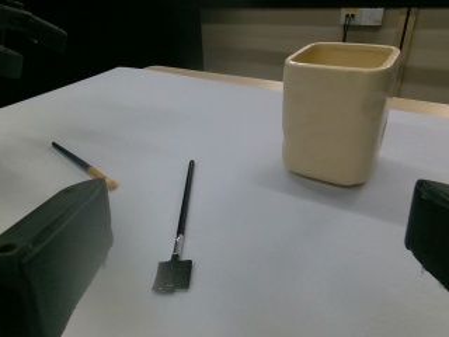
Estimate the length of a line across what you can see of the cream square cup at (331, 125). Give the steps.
Actual size ≈ 13.3 cm
Opposite edges: (324, 181), (344, 42)
Size in the image = √((344 - 324)² + (181 - 42)²) = 140 px
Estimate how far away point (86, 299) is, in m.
0.206
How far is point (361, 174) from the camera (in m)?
0.267
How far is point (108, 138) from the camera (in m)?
0.408
